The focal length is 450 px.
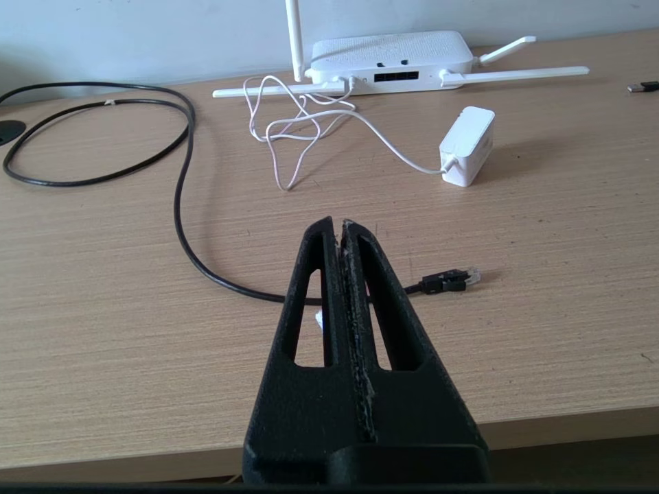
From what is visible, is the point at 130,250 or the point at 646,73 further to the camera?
the point at 646,73

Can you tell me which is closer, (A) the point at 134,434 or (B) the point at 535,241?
(A) the point at 134,434

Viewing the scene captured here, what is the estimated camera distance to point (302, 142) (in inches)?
20.02

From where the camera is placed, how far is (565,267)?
348 mm

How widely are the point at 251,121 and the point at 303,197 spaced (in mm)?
159

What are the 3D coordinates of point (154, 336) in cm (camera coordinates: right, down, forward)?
(-12.8, 6.5, 31.6)

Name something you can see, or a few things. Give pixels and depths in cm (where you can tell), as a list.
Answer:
- black ethernet cable (178,197)
- router (391,60): 57.5 cm
- white adapter (469,145): 40.2 cm

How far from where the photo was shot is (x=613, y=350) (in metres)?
0.293

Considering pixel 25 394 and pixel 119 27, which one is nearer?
pixel 25 394

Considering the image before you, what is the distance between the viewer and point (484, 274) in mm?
347

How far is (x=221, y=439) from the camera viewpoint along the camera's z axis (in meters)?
0.259

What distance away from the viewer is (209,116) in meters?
0.572

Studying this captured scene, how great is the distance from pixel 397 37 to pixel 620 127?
30.5 centimetres

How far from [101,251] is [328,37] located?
0.455m

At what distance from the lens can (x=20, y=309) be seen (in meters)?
0.342

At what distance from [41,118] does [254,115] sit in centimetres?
32.1

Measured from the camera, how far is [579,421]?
0.270m

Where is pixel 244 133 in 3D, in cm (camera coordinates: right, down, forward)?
(-10.3, -13.7, 53.3)
